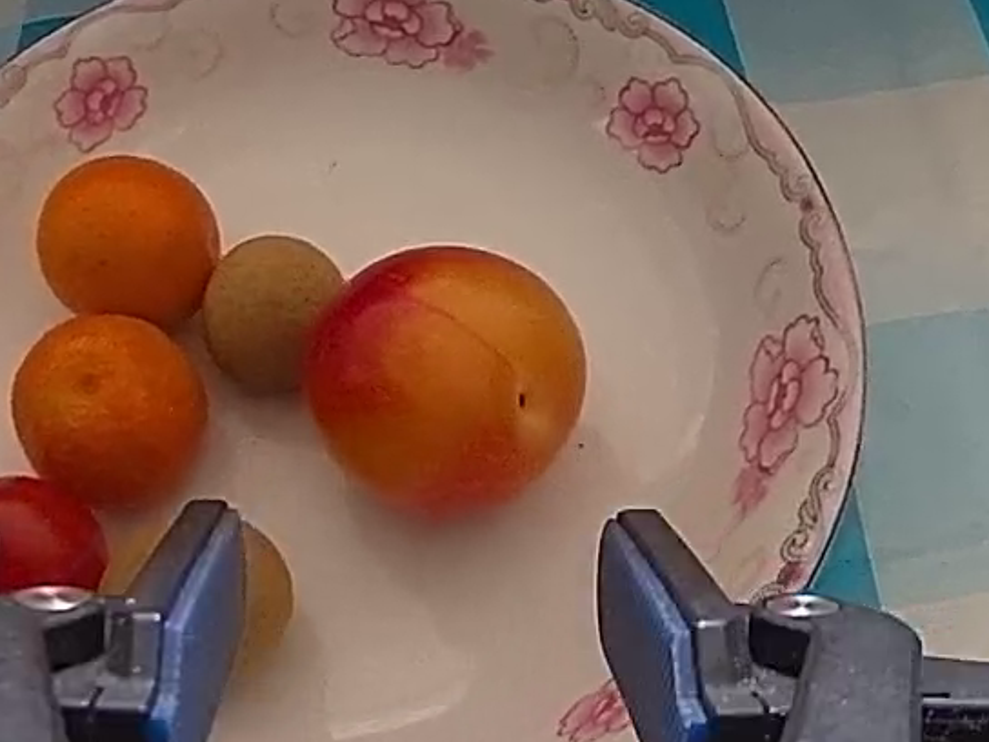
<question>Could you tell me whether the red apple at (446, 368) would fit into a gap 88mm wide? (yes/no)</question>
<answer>yes</answer>
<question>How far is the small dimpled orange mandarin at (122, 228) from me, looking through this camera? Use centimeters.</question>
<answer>around 23.3cm</answer>
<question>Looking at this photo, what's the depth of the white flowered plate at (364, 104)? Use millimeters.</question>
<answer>around 274mm</answer>
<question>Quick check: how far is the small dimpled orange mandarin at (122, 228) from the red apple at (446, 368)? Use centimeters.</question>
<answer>around 6.8cm</answer>
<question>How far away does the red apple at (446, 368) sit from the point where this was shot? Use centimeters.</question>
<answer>around 19.9cm</answer>
